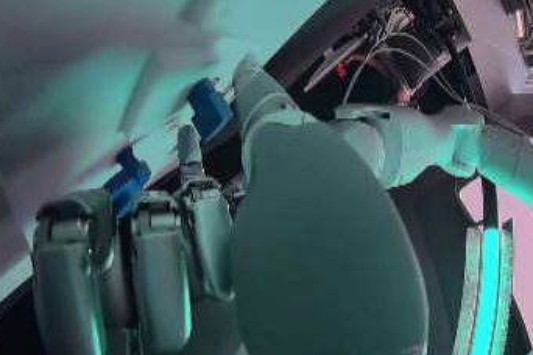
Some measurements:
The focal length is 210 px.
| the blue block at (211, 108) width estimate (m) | 0.023 |
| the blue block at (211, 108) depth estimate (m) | 0.122 |
